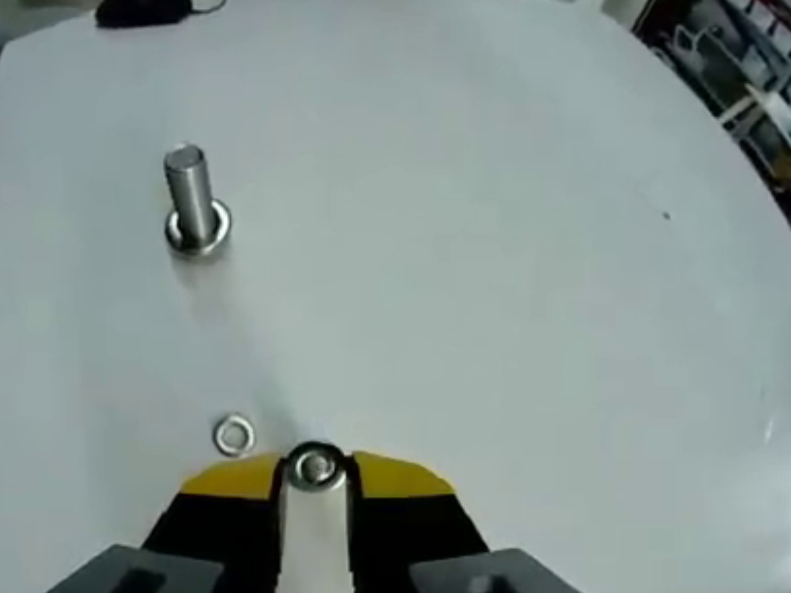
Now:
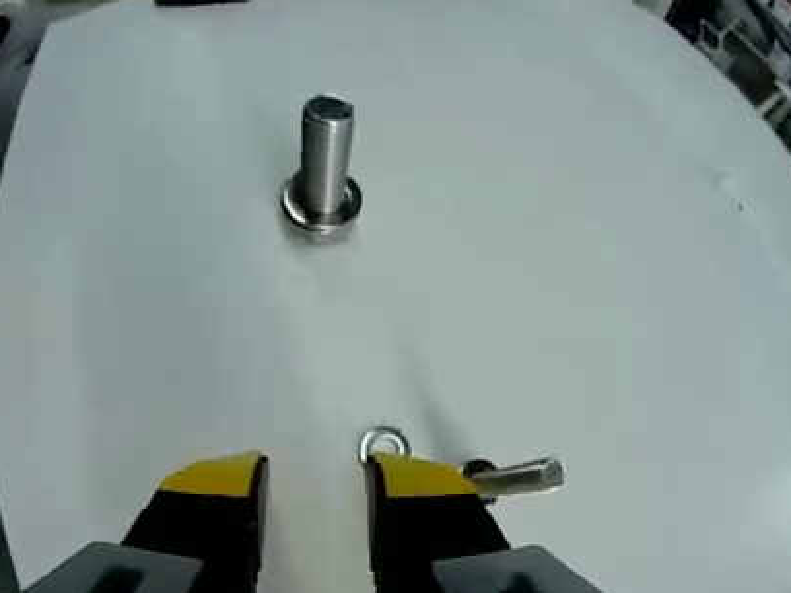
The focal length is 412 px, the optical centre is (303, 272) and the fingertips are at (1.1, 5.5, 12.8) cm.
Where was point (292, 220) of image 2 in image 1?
[172, 244]
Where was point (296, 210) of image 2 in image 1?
[176, 236]
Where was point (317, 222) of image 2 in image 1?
[192, 246]
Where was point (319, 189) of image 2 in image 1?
[189, 220]
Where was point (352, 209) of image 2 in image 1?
[221, 232]
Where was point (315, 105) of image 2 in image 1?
[173, 158]
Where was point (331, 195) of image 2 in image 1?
[200, 224]
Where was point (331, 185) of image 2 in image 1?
[199, 216]
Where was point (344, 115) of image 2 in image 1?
[197, 161]
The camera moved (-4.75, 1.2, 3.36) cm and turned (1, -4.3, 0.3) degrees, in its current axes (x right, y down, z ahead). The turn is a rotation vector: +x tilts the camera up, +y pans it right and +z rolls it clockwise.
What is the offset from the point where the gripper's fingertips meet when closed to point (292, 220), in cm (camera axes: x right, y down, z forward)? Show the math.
In image 1: (172, 244)
Lens distortion: small
Without the rotation = (172, 244) rotated by (-1, 4.3, -0.3) degrees = (205, 252)
Shift in x = 205 − 292 = -87 px
Pixels from centre = 205 − 303 = -98 px
Depth = (focal length × move right − pixels from centre × move ahead) ÷ shift = (412 × (-4.75) − (-98) × 3.36) ÷ (-87) = (-1957 − (-329.28)) ÷ (-87) = -1627.72 ÷ (-87) = 18.7 cm
Right of the camera = (x − centre x) × depth ÷ focal length = (292 − 303) × 18.7 ÷ 412 = -0.5 cm
Down from the camera = (y − centre y) × depth ÷ focal length = (220 − 272) × 18.7 ÷ 412 = -2.4 cm
From the fingertips = (right, down, depth) − fingertips = (-0.5, -2.4, 18.7) − (1.1, 5.5, 12.8) = (-1.6, -7.9, 5.9) cm
Would the fingertips close on that exact spot? no
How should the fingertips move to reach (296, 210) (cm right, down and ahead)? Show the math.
In image 1: (176, 236)
Lens distortion: small
Without the rotation = (176, 236) rotated by (-1, 4.3, -0.3) degrees = (209, 244)
Shift in x = 209 − 296 = -87 px
Pixels from centre = 209 − 303 = -94 px
Depth = (focal length × move right − pixels from centre × move ahead) ÷ shift = (412 × (-4.75) − (-94) × 3.36) ÷ (-87) = (-1957 − (-315.84)) ÷ (-87) = -1641.16 ÷ (-87) = 18.9 cm
Right of the camera = (x − centre x) × depth ÷ focal length = (296 − 303) × 18.9 ÷ 412 = -0.3 cm
Down from the camera = (y − centre y) × depth ÷ focal length = (210 − 272) × 18.9 ÷ 412 = -2.8 cm
From the fingertips = (right, down, depth) − fingertips = (-0.3, -2.8, 18.9) − (1.1, 5.5, 12.8) = (-1.4, -8.3, 6.1) cm
Would the fingertips close on that exact spot? no
